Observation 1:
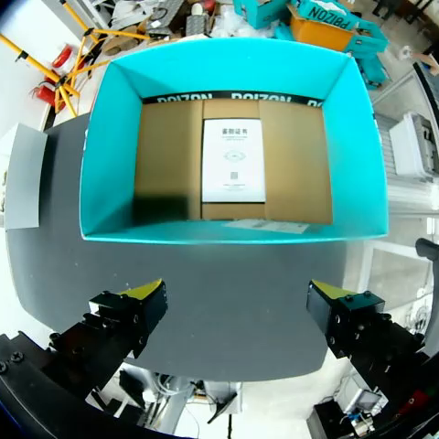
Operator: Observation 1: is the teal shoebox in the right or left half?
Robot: left
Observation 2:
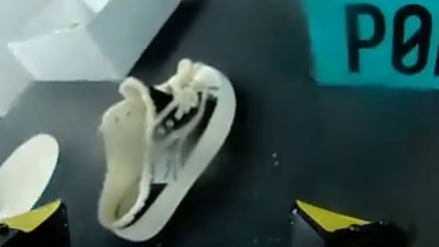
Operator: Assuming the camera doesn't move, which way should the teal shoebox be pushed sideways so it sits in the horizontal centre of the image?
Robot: left
